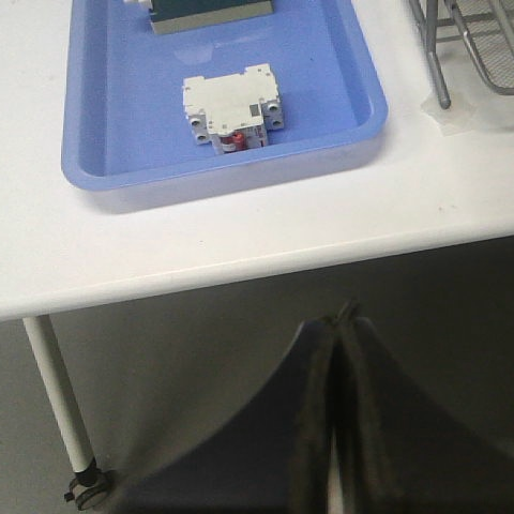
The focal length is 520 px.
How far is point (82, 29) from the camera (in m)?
0.489
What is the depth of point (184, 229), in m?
0.409
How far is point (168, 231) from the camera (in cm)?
40.9
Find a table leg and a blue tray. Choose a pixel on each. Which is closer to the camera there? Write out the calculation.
Table leg: at (90, 486), depth: about 102.8 cm
Blue tray: at (125, 131), depth: about 45.9 cm
Comparison: 45.9 < 102.8
Closer: blue tray
